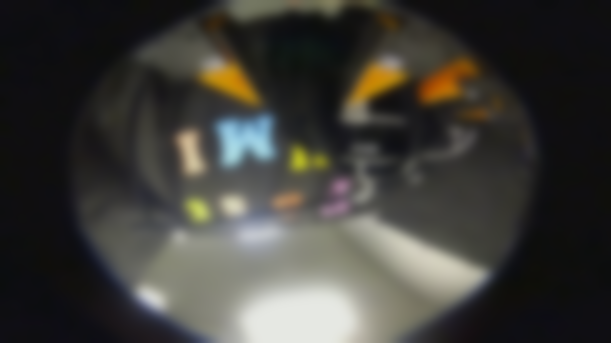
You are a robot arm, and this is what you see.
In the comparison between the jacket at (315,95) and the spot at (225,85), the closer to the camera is the spot at (225,85).
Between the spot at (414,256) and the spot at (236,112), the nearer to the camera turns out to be the spot at (236,112).
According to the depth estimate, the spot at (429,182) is 754 millimeters from the camera.
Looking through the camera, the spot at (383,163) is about 268 millimeters away.
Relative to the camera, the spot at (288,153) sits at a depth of 956 millimeters.
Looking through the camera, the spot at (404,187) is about 1006 millimeters away.
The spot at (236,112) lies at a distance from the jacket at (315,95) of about 672 millimeters.
